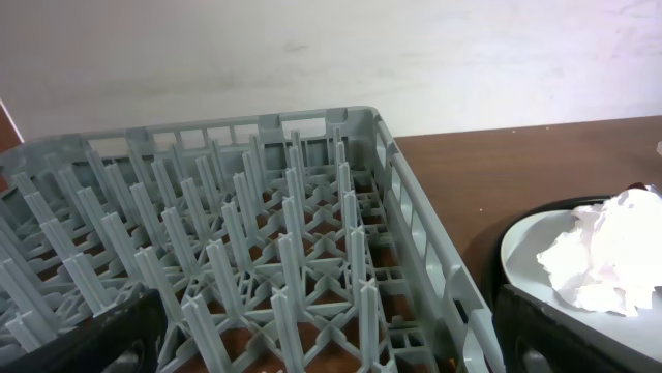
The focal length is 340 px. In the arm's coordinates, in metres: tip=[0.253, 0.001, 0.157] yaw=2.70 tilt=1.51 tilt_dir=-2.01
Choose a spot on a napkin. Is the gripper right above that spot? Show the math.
Napkin: pixel (610, 254)
Going straight down, the gripper lands: below the picture
Offset right in the picture ≈ 0.226 m
Offset up in the picture ≈ 0.148 m
Picture right, in the arm's axes = (cos(yaw), sin(yaw)) = (cos(2.70), sin(2.70)) = (-0.904, 0.427)
Picture up, in the arm's axes = (-sin(yaw), cos(yaw)) = (-0.427, -0.904)
Move = offset right × picture right + offset up × picture up = 0.226 × (-0.904, 0.427) + 0.148 × (-0.427, -0.904) = (-0.268, -0.037) m
Goal = tip + move = (0.253, 0.001) + (-0.268, -0.037) = (-0.015, -0.036) m
Length of the move = √((-0.268)² + (-0.037)²) = 0.271 m
Lined up (within 0.02 m)? 0.271 ≥ 0.02, so no
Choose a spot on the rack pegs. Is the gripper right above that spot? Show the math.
Rack pegs: pixel (236, 230)
Going straight down, the gripper lands: below the picture
Offset right in the picture ≈ -0.099 m
Offset up in the picture ≈ 0.194 m
Picture right, in the arm's axes = (cos(yaw), sin(yaw)) = (cos(2.70), sin(2.70)) = (-0.904, 0.427)
Picture up, in the arm's axes = (-sin(yaw), cos(yaw)) = (-0.427, -0.904)
Move = offset right × picture right + offset up × picture up = -0.099 × (-0.904, 0.427) + 0.194 × (-0.427, -0.904) = (0.007, -0.218) m
Goal = tip + move = (0.253, 0.001) + (0.007, -0.218) = (0.260, -0.217) m
Length of the move = √(0.007² + (-0.218)²) = 0.218 m
Lined up (within 0.02 m)? 0.218 ≥ 0.02, so no
